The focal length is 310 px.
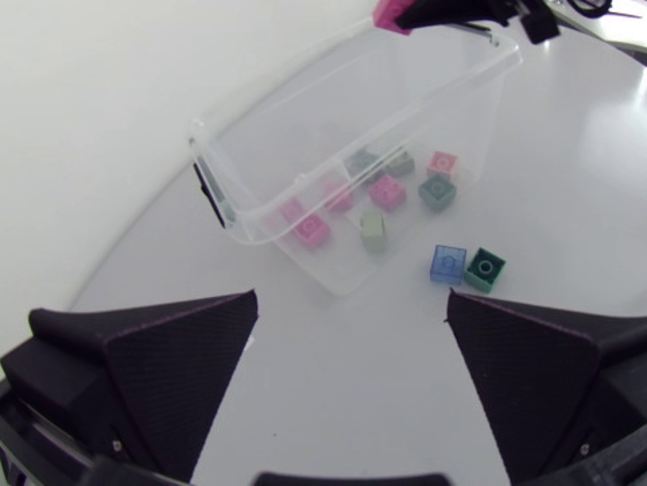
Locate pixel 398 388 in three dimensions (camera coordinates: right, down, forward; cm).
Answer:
(6.5, 13.3, 24.9)

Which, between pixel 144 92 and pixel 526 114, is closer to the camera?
pixel 526 114

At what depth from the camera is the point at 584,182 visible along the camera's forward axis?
0.28 m

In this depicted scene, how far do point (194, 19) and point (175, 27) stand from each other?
40 millimetres

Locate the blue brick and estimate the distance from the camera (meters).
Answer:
[448, 263], 0.273 meters

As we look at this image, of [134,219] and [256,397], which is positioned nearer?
[256,397]

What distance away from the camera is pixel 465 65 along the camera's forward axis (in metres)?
0.26

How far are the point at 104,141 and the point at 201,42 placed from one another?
252 millimetres

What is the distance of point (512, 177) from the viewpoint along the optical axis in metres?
0.32

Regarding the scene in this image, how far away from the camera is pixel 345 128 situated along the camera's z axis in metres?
0.35

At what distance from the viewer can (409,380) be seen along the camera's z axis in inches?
9.85

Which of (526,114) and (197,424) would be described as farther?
(526,114)

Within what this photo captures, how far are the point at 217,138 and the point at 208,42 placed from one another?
0.34m

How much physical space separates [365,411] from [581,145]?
443 millimetres

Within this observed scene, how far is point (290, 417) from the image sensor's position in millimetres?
263

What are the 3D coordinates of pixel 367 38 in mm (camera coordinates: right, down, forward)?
(47, -238, 297)

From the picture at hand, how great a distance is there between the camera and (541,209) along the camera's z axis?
0.937 ft

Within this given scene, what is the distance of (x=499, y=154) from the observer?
0.34m
